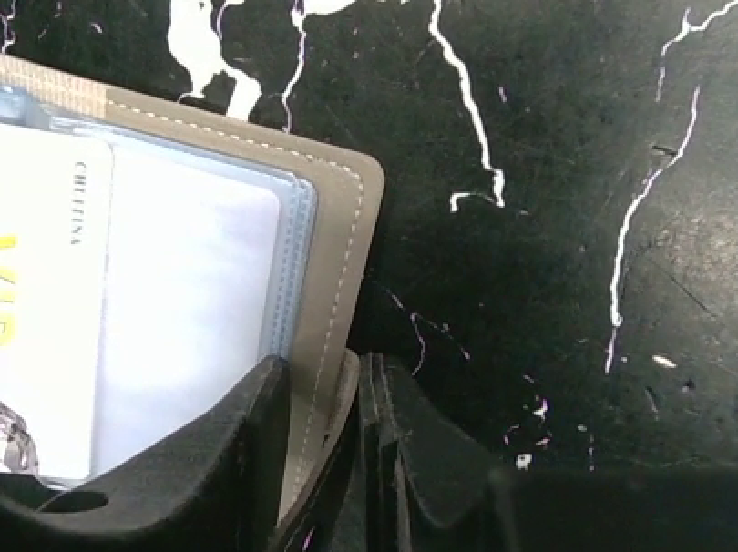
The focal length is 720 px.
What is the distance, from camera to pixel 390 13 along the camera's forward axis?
4.97 inches

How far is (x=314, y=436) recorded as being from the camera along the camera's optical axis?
15.6cm

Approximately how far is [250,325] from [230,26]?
58 mm

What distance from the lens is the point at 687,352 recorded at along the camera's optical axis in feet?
0.44

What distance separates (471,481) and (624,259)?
67 millimetres

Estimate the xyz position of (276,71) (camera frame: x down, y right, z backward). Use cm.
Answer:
(-3.8, -1.7, -13.5)

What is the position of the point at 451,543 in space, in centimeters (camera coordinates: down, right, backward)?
(1.7, 0.5, -4.4)

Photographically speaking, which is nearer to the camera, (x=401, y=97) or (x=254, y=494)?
(x=254, y=494)

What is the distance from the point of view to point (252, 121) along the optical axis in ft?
0.46

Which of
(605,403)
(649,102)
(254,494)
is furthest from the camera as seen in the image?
(605,403)

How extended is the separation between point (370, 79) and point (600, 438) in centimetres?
8.4

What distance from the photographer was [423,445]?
0.09 metres

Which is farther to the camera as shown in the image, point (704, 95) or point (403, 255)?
point (403, 255)

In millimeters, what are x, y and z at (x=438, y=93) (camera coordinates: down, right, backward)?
(-33, 12, -129)

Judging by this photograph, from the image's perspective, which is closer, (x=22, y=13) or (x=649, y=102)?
(x=649, y=102)

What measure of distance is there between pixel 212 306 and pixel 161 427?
35mm

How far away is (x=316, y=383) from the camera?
151mm

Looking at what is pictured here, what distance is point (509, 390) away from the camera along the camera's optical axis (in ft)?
0.48

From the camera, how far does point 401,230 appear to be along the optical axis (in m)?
0.14

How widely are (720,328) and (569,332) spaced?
0.03m

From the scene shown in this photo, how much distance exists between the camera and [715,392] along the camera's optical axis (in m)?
0.14

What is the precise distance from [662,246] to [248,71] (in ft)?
0.27

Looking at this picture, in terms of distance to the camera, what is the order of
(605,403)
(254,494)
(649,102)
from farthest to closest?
(605,403)
(649,102)
(254,494)
